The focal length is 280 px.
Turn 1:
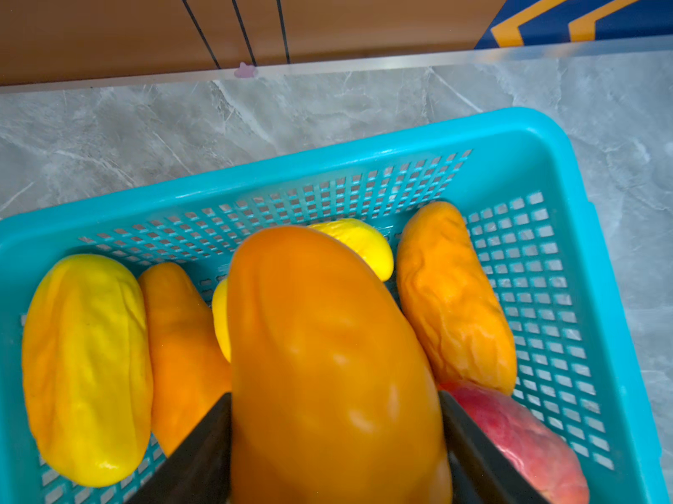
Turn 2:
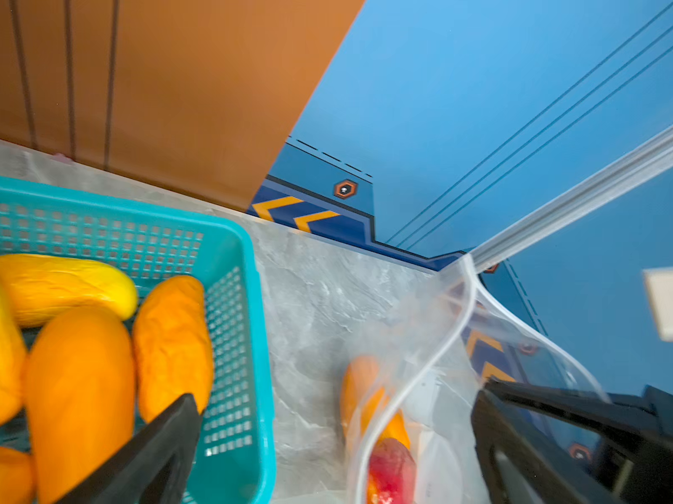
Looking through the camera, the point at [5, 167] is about 31.8 cm away.
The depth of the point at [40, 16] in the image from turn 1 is 21.7 cm.
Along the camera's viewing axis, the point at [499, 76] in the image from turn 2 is 37.4 cm out.
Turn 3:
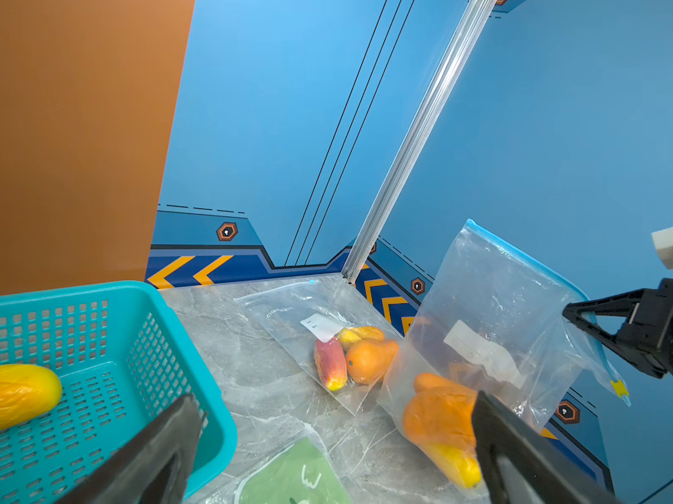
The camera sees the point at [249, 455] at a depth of 37.2 cm.
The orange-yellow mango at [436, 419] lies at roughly 39.3 cm from the camera.
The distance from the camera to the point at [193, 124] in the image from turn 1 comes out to 26.6 cm.
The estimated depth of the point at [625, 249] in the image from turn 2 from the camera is 53.9 cm.
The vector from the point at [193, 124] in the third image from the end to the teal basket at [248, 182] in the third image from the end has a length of 15.7 cm.
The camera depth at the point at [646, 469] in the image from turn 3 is 51.3 cm.
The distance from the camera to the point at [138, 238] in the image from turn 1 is 18.5 cm.
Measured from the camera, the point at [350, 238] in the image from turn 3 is 89.8 cm away.
